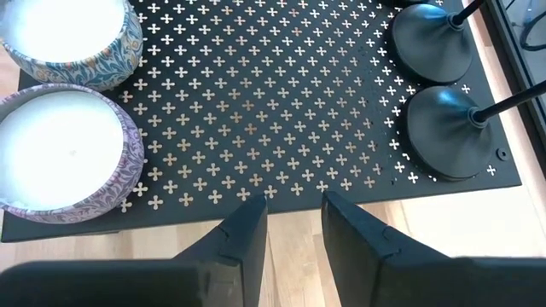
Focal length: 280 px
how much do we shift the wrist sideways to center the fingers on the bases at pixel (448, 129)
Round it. right by 10 cm
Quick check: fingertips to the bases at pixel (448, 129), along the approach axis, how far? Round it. 8 cm
